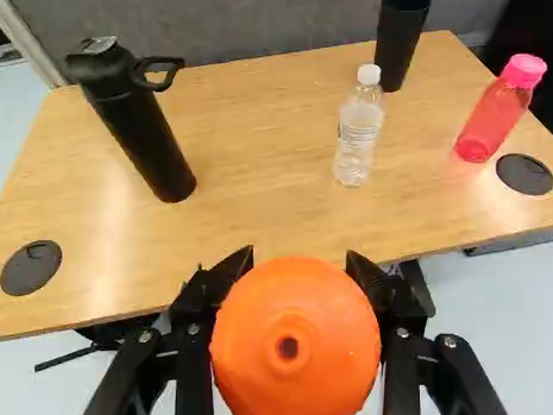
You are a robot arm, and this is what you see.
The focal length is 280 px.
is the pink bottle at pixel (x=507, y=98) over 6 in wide no
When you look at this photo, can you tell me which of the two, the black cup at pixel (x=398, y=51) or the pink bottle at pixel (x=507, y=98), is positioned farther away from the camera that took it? the black cup
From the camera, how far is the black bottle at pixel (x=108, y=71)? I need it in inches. 12.3 in
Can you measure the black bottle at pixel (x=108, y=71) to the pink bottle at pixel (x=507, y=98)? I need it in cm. 53.2 cm
